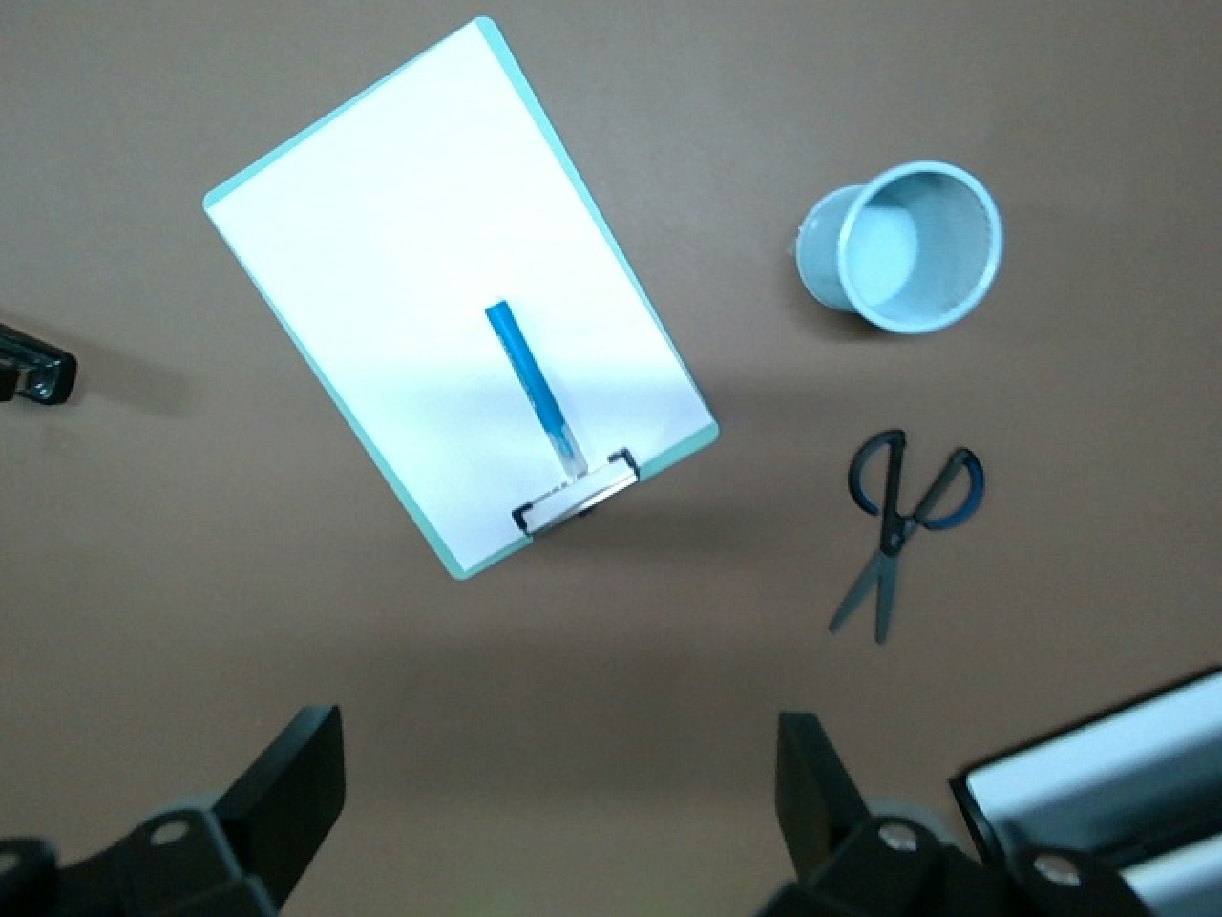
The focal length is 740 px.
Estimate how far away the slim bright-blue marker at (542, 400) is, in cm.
50.8
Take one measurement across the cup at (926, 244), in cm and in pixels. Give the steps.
Real size ~ 11.4 cm
Edge pixels: (810, 291), (1000, 215)
Size in pixels = sqrt((1000 - 810)**2 + (291 - 215)**2) = 205 px
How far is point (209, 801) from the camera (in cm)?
58.8
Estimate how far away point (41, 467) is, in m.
0.520
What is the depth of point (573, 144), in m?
0.474
